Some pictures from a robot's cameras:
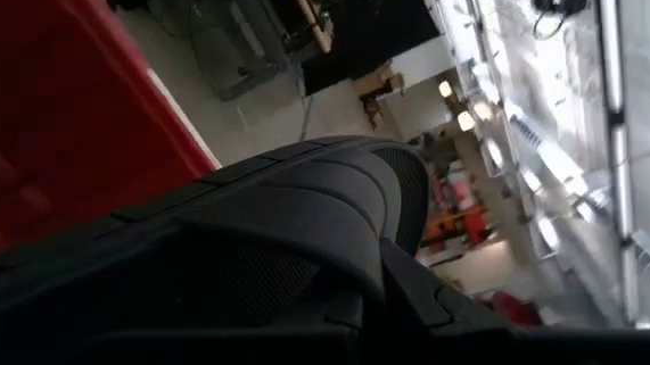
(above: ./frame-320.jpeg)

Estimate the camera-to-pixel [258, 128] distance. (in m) About 3.03m
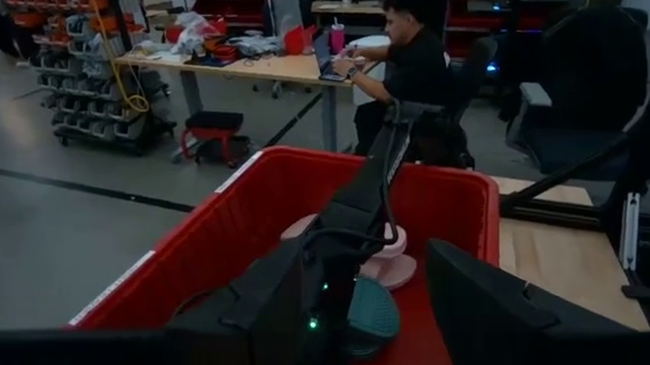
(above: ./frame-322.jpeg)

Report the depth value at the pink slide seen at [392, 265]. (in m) About 0.69m
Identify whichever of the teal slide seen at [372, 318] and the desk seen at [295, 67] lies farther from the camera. The desk
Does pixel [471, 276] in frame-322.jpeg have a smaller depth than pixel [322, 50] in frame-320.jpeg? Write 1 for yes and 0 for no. 1
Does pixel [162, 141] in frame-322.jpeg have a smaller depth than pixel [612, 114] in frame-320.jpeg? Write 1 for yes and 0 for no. 0
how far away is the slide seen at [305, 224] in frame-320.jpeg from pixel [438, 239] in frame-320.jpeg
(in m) About 2.94m
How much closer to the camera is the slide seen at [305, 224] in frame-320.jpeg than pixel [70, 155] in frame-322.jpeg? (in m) 2.96m
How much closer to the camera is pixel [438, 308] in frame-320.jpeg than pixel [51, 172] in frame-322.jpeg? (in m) 2.77m
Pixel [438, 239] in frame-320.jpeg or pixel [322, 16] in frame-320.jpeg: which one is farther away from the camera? Pixel [438, 239] in frame-320.jpeg
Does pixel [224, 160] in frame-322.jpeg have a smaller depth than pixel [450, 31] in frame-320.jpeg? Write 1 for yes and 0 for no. 1
